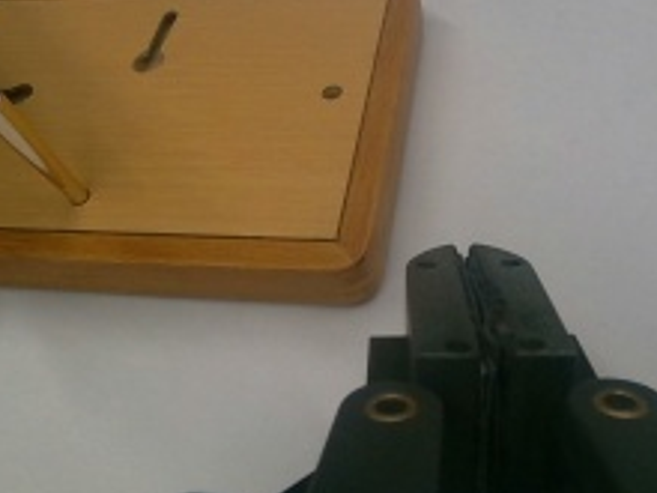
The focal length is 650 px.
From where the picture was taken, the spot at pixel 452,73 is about 0.22 m away.
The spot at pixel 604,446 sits 0.06 m from the camera.
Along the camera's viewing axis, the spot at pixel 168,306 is 0.19 m out.
